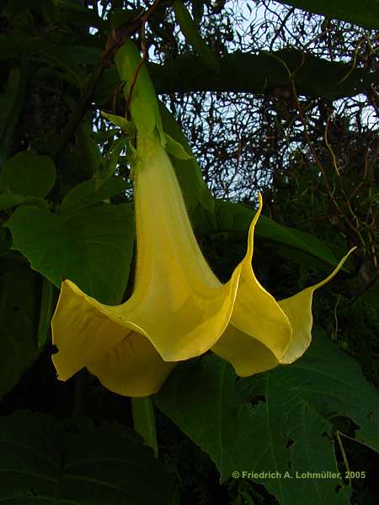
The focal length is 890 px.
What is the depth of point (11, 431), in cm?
98.0
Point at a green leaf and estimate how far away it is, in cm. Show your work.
Pixel: (78, 246)
Endpoints: (8, 225), (129, 261)
Size in pixels = √((129 − 8)² + (261 − 225)²) = 126 px
Actual size ≈ 11.5 cm
Depth = focal length × actual size / size in pixels = 890 × 11.5 / 126 = 81.2 cm
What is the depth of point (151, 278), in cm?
70.4
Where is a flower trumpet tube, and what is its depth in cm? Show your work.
Pixel: (173, 287)
Endpoints: (120, 50), (188, 358)
Size in pixels = √((188 − 120)² + (358 − 50)²) = 315 px
Actual size ≈ 24.5 cm
Depth = focal length × actual size / size in pixels = 890 × 24.5 / 315 = 69.2 cm
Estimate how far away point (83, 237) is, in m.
0.83
